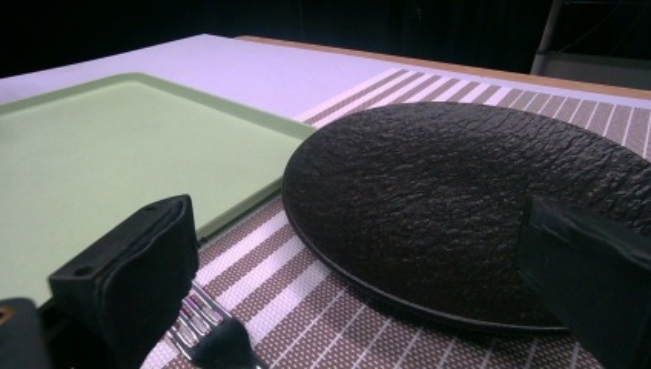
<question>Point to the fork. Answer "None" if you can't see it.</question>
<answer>(208, 326)</answer>
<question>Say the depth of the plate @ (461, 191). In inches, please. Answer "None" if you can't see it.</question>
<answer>Approximately 7.8in.</answer>
